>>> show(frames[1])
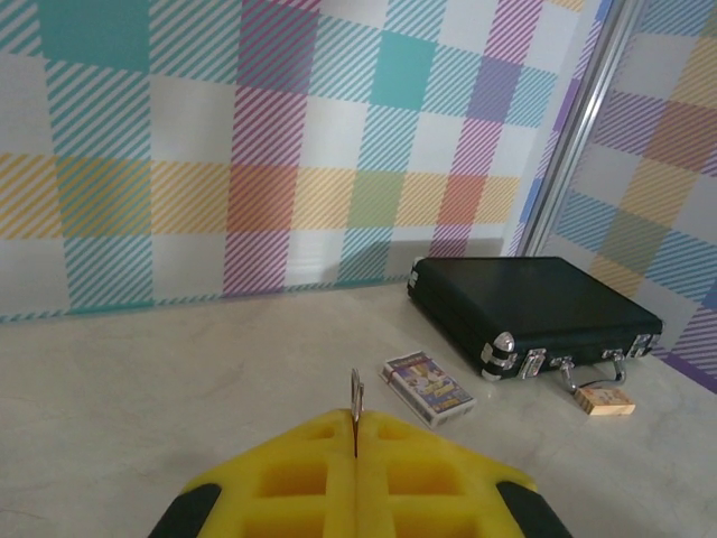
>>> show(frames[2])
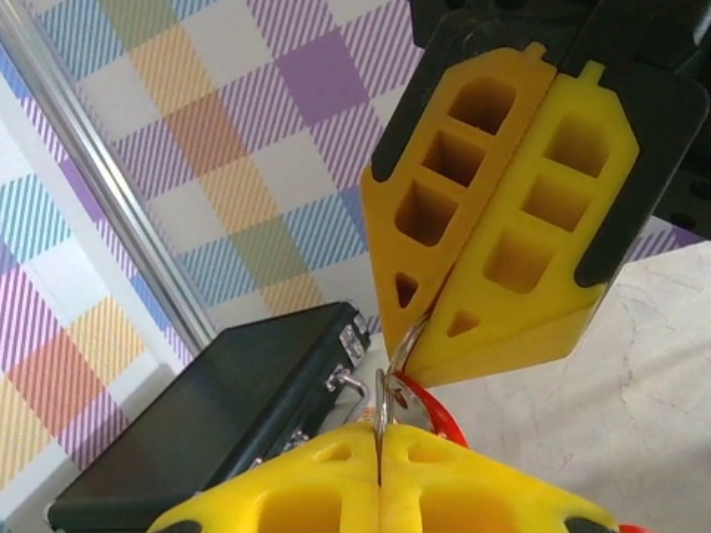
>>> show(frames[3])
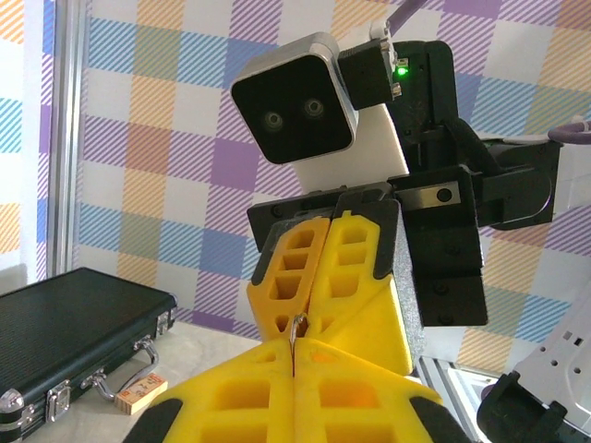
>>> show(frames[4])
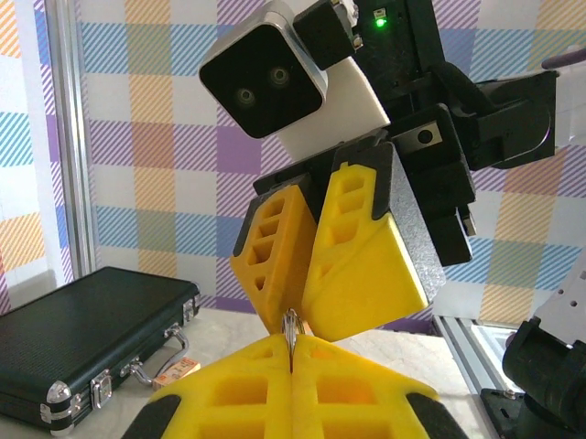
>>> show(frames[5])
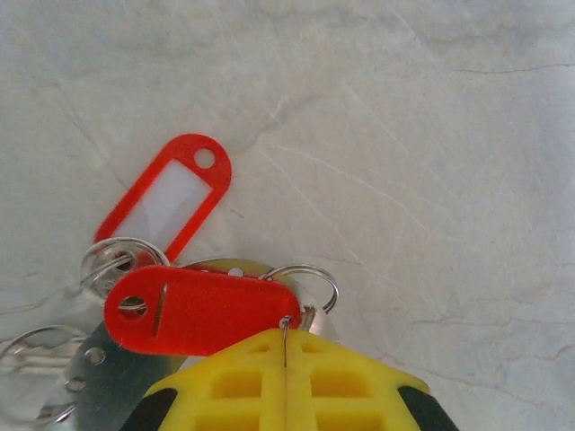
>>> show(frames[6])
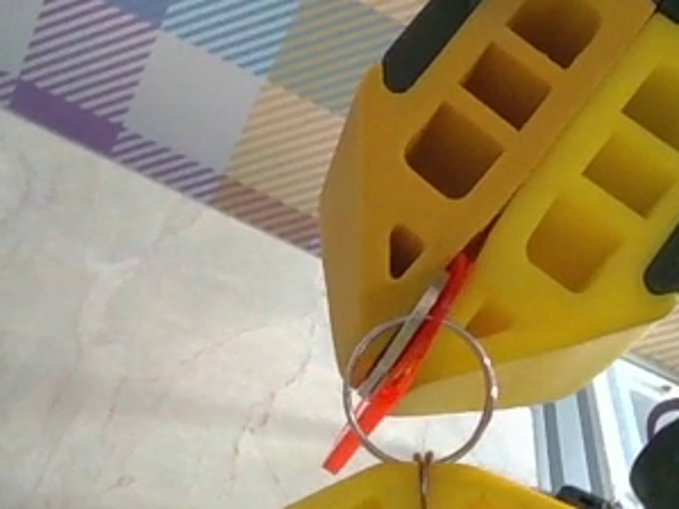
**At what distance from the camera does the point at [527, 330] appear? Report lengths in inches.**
The camera is 4.4 inches from the point at [527, 330].

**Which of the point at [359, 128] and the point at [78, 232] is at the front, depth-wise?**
Looks like the point at [359, 128].

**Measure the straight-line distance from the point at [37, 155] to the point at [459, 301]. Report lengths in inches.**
~21.5 inches

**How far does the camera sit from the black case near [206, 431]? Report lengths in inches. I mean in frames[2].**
That's 20.4 inches.

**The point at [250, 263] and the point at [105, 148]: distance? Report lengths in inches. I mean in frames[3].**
approx 14.3 inches

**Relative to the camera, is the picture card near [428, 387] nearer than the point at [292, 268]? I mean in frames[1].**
Yes.

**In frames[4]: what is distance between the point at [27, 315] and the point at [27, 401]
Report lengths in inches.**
Straight line: 6.4 inches.

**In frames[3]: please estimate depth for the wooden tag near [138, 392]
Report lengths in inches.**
Close to 17.7 inches.

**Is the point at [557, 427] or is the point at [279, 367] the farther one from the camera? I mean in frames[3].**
I'd go with the point at [557, 427].

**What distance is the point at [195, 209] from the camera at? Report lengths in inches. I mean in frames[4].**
It's 28.6 inches away.

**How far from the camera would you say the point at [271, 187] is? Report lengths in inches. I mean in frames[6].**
Roughly 28.5 inches from the viewpoint.

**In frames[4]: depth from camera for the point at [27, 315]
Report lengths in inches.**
Roughly 19.6 inches.

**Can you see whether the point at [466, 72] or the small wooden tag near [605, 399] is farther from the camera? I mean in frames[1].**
The point at [466, 72] is farther.

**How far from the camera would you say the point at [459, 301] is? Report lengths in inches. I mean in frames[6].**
4.4 inches.

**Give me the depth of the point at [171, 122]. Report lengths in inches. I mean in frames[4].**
Around 27.2 inches.

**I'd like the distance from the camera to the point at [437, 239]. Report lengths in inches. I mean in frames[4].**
6.2 inches or so.

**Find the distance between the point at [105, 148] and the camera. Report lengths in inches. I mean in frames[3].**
I'd say 27.8 inches.

